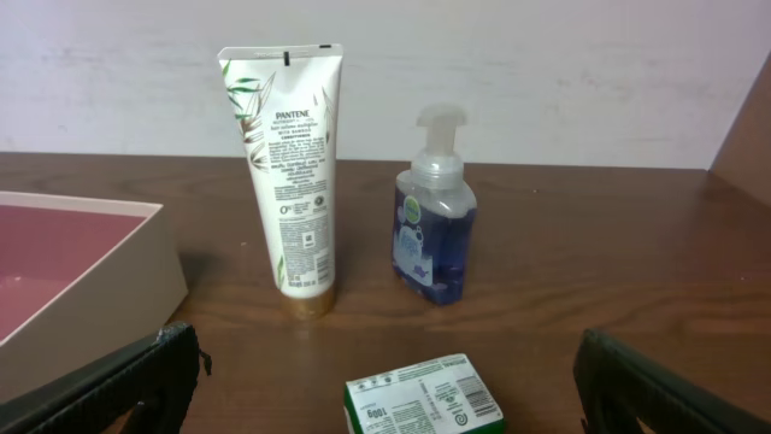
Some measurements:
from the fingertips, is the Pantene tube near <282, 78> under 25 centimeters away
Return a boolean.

True

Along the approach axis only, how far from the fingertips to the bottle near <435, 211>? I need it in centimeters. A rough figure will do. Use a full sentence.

The approach-axis offset between the TCP and the bottle near <435, 211> is 21 centimeters.

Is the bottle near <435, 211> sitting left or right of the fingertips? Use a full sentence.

Aligning the TCP with the bottle near <435, 211> requires a shift to the right.

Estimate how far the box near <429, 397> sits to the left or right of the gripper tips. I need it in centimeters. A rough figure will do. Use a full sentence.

Lining my fingers up with the box near <429, 397> takes a sideways move of 3 centimeters right.

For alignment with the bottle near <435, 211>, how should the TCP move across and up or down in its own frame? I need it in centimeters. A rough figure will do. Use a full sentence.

The in-plane displacement from the gripper axis to the bottle near <435, 211> amounts to 4 centimeters right and 5 centimeters down.

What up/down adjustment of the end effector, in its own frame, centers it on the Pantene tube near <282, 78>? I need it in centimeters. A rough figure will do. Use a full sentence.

The up/down move of the end effector in its own frame that lines it up with the Pantene tube near <282, 78> is 5 centimeters up.

